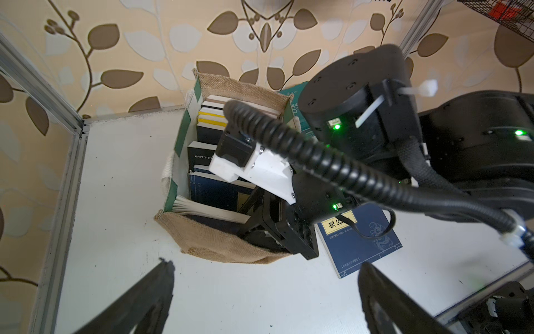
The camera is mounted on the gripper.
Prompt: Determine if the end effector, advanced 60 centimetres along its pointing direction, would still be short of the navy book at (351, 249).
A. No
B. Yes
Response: A

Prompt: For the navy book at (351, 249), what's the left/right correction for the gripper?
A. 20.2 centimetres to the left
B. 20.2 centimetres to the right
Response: B

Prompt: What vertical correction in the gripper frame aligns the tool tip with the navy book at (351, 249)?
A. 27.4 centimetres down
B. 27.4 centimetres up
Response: A

